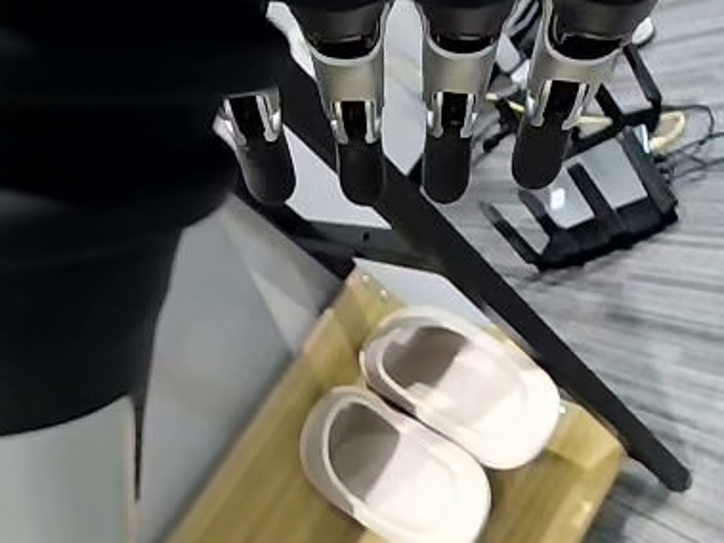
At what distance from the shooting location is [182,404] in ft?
2.163

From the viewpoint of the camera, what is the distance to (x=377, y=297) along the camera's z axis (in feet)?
2.322

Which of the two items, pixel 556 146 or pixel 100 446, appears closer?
pixel 100 446

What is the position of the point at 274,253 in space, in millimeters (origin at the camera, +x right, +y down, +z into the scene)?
(-104, -20, 702)

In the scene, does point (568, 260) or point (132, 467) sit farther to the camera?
point (568, 260)

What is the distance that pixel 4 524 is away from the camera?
0.064m

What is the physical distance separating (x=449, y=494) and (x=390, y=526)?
0.198 feet

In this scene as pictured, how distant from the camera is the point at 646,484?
0.708m

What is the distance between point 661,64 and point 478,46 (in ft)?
4.212

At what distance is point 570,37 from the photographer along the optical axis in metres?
0.118

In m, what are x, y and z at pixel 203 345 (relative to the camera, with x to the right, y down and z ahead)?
(-0.176, 0.082, 0.664)

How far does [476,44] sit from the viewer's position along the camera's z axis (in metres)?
0.137

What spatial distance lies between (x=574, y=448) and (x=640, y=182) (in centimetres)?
43.6

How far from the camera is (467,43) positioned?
13.6cm

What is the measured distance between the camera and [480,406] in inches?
20.19

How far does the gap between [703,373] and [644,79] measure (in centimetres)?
59.4

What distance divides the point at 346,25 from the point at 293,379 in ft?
1.870

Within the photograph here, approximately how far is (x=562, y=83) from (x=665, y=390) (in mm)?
750

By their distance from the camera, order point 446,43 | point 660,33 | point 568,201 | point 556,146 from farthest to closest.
point 660,33 → point 568,201 → point 556,146 → point 446,43

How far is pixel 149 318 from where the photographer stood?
0.218 ft

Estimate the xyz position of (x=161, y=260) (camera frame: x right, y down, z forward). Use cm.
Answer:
(-2.1, -0.1, 6.4)

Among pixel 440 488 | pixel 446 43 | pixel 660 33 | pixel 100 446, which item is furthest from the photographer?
pixel 660 33

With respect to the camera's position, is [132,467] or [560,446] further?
[560,446]
